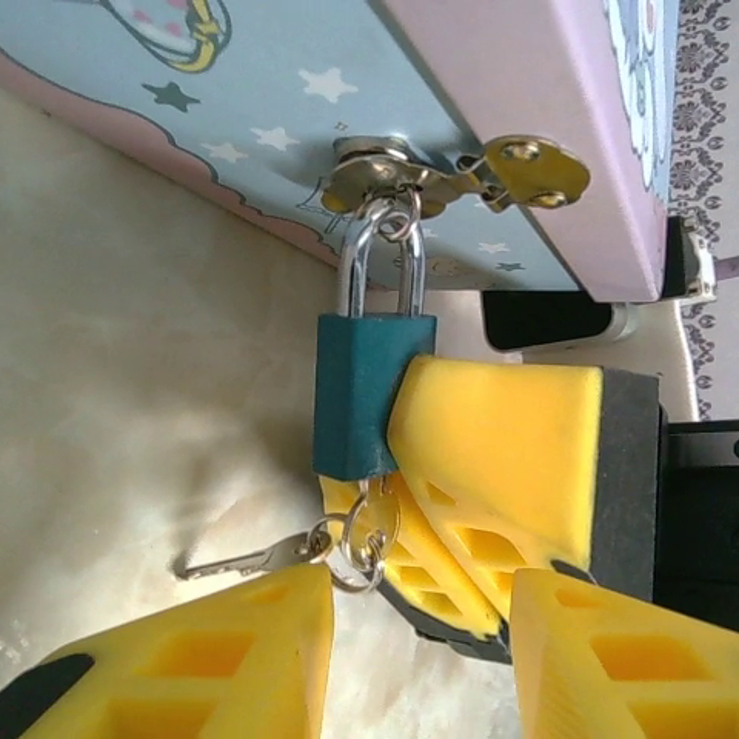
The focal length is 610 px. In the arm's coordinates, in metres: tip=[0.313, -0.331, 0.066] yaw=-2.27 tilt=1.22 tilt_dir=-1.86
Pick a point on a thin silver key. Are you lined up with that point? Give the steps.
Thin silver key: at (244, 562)
Spot straight below the gripper: (171, 548)
Gap right in the picture ≈ 0.017 m
Gap up in the picture ≈ -0.008 m
Picture right, in the arm's axes = (cos(yaw), sin(yaw)) = (cos(-2.27), sin(-2.27)) = (-0.644, -0.765)
Picture up, in the arm's axes = (-sin(yaw), cos(yaw)) = (0.765, -0.644)
Move = gap right × picture right + gap up × picture up = 0.017 × (-0.644, -0.765) + (-0.008) × (0.765, -0.644) = (-0.017, -0.008) m
New position = tip + move = (0.313, -0.331) + (-0.017, -0.008) = (0.296, -0.339) m
Distance to move = √((-0.017)² + (-0.008)²) = 0.019 m
Lined up (within 0.02 m)? 0.019 < 0.02, so yes
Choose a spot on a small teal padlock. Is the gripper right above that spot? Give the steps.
Small teal padlock: at (373, 393)
Spot straight below the gripper: (171, 548)
Gap right in the picture ≈ 0.000 m
Gap up in the picture ≈ 0.031 m
Picture right, in the arm's axes = (cos(yaw), sin(yaw)) = (cos(-2.27), sin(-2.27)) = (-0.644, -0.765)
Picture up, in the arm's axes = (-sin(yaw), cos(yaw)) = (0.765, -0.644)
Move = gap right × picture right + gap up × picture up = 0.000 × (-0.644, -0.765) + 0.031 × (0.765, -0.644) = (0.024, -0.020) m
New position = tip + move = (0.313, -0.331) + (0.024, -0.020) = (0.337, -0.351) m
Distance to move = √(0.024² + (-0.020)²) = 0.031 m
Lined up (within 0.02 m)? 0.031 ≥ 0.02, so no
